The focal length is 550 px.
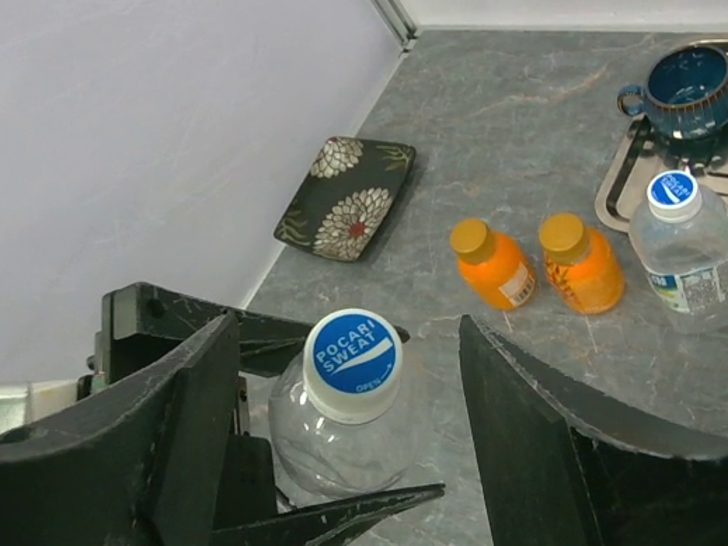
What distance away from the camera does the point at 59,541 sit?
2.40 inches

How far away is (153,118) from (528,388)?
738 millimetres

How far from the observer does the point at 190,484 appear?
10.6 centimetres

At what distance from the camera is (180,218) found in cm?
79.5

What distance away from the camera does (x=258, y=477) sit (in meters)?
0.248

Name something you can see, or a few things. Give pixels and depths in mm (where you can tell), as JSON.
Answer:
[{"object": "blue mug", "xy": [685, 89], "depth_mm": 568}, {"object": "metal tray", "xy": [619, 185], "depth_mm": 588}, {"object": "blue cap", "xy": [675, 190], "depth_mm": 354}, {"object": "labelled water bottle", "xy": [690, 257]}]

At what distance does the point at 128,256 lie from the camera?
0.760 meters

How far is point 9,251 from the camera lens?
0.656 meters

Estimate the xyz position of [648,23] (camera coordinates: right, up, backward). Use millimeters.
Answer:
(353, 309, -665)

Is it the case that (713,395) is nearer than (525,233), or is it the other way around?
(713,395)

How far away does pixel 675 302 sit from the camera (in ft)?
1.407

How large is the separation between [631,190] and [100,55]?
64.1 cm

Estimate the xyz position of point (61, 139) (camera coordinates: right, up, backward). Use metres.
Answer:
(-0.372, 0.164, -0.657)

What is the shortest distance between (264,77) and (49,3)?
29.8 centimetres

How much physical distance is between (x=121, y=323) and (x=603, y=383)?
0.452 metres

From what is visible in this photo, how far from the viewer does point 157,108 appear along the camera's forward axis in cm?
72.4

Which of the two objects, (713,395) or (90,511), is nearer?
(90,511)

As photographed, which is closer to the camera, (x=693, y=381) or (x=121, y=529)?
(x=121, y=529)
